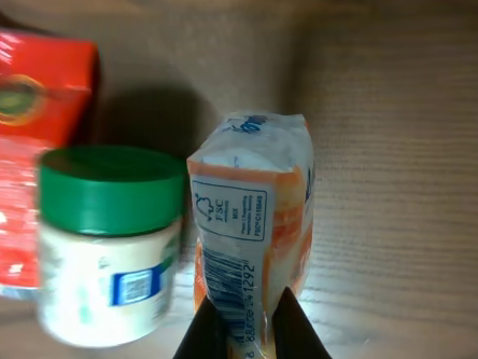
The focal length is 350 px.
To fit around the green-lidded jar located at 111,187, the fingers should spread 6 cm.
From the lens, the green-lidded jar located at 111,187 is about 14 cm away.
